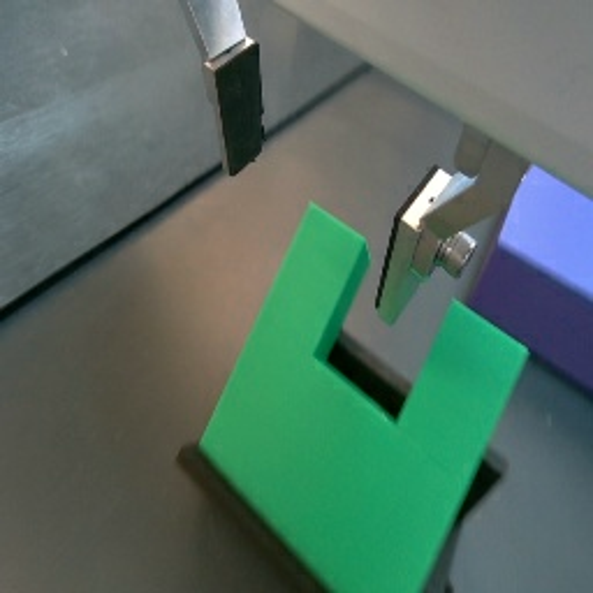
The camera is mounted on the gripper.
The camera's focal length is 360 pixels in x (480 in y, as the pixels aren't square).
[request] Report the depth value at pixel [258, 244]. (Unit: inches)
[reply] 11.5 inches
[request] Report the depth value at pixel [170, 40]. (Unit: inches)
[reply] 12.5 inches
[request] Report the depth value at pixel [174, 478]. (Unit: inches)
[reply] 7.4 inches
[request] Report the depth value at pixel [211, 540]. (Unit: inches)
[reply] 6.8 inches
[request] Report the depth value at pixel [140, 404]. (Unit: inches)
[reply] 8.2 inches
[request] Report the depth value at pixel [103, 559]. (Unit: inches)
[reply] 6.5 inches
